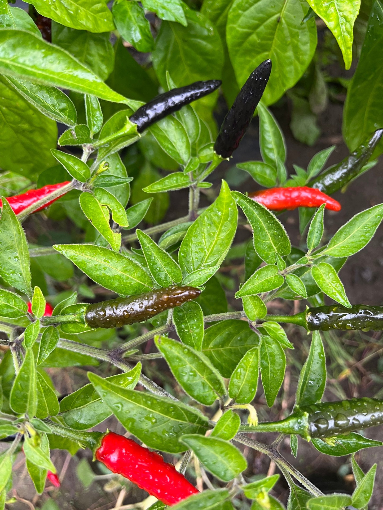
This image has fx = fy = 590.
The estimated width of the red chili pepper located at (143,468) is 1.7 centimeters.
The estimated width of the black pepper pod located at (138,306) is 1.1 centimeters.
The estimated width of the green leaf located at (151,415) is 1.8 centimeters.
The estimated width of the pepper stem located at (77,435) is 0.5 centimeters.
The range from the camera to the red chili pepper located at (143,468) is 26.8 centimeters.
